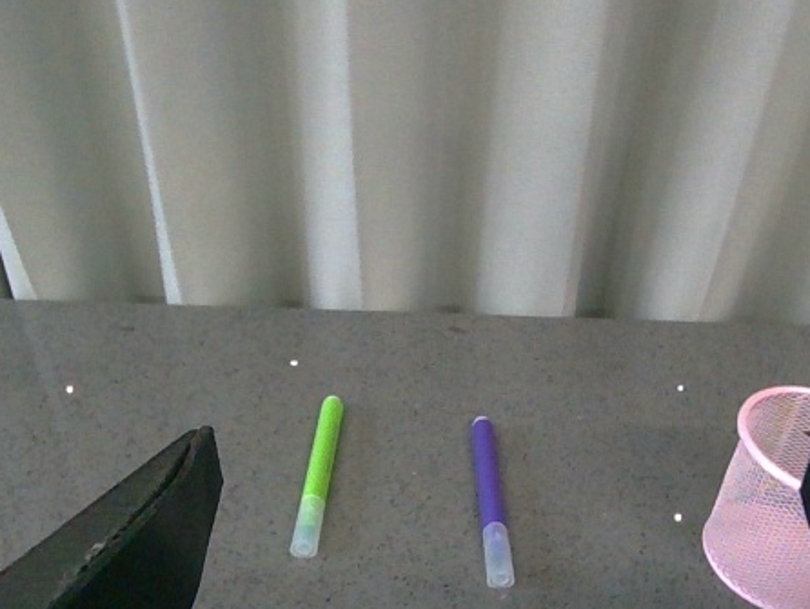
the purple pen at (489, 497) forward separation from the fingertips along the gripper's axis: 25.6 cm
